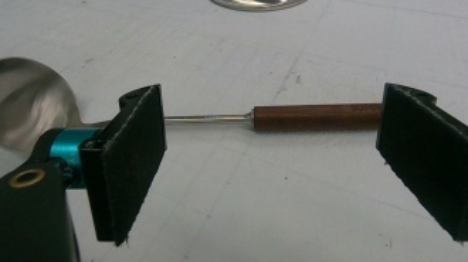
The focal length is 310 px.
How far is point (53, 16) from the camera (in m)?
0.373
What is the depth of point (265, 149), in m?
0.208
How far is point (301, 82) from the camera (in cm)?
25.8
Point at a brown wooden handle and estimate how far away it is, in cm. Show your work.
Position in the image: (342, 116)
Endpoints: (316, 105), (317, 129)
Apparent size = √((317 − 316)² + (129 − 105)²) = 24 px
Physical size ≈ 1.7 cm
Depth = focal length × physical size / apparent size = 310 × 1.7 / 24 = 22.0 cm
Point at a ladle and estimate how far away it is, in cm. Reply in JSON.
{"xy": [21, 98], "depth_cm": 20.4}
